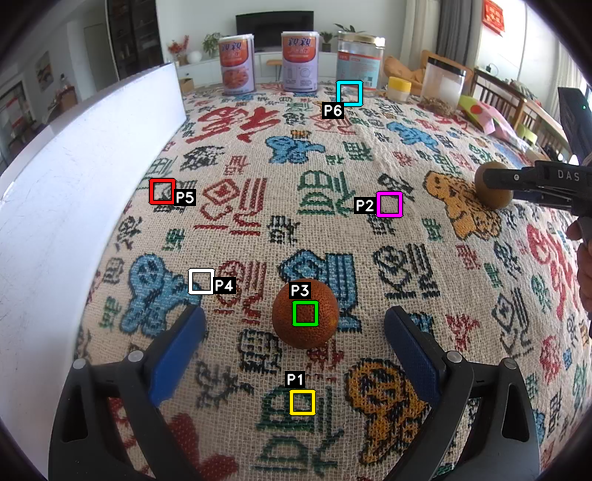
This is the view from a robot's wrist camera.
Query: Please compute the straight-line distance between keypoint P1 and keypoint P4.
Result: about 0.085 m
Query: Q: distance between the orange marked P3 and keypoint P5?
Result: about 0.167 m
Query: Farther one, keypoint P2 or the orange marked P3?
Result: keypoint P2
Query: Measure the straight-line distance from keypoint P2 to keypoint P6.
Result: about 0.301 m
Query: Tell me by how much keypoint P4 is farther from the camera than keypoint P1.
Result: about 0.037 m
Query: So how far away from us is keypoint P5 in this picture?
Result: about 0.175 m
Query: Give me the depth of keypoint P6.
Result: about 0.338 m
